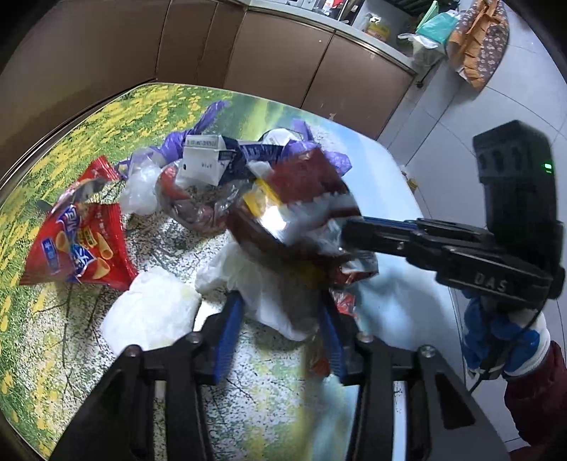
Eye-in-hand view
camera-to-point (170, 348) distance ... 68 mm.
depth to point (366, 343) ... 74 mm.
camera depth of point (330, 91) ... 900 mm.
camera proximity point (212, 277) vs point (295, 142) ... Point (212, 277).
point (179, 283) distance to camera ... 123 mm.
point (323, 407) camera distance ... 109 mm.
